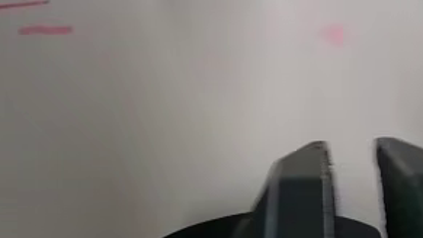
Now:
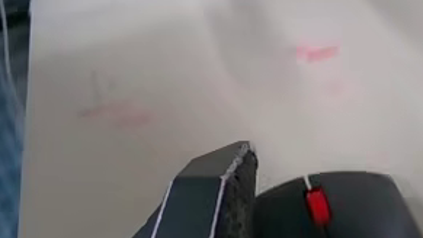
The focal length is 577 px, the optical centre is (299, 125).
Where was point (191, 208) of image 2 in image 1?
on the gripper
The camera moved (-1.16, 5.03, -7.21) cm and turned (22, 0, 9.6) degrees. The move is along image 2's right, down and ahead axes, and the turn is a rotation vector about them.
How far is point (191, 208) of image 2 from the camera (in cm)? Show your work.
In image 1: it moves with the camera, so can't triangulate
Depth ~ 7.1 cm
